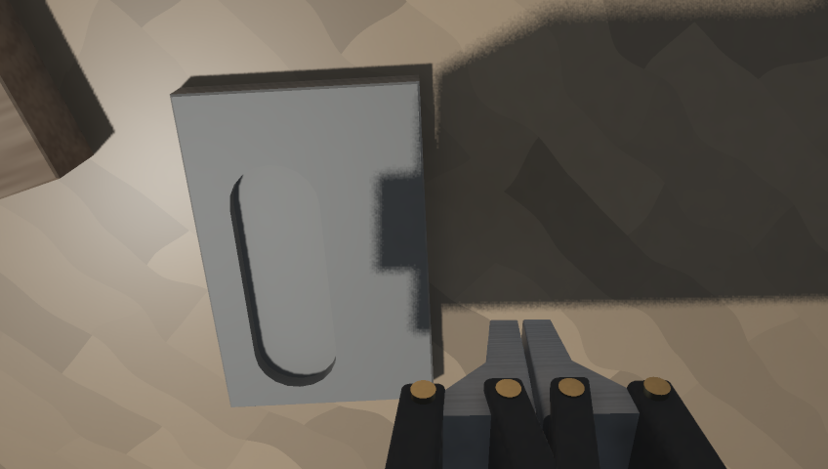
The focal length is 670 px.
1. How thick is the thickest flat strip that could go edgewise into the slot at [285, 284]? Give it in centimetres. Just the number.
2.2
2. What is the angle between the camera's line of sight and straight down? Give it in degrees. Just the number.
24
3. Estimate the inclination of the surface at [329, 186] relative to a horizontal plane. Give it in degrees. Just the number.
0
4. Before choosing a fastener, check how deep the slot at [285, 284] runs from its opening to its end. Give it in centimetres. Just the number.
0.4
